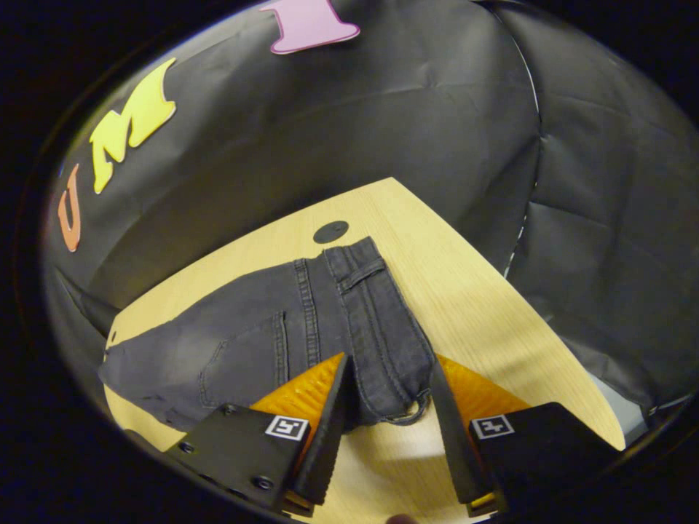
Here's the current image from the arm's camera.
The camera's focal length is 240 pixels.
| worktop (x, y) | 460,269 |
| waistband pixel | 387,364 |
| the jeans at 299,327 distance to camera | 178 millimeters |
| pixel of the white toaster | no white toaster in this image |
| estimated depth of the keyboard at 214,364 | not found |
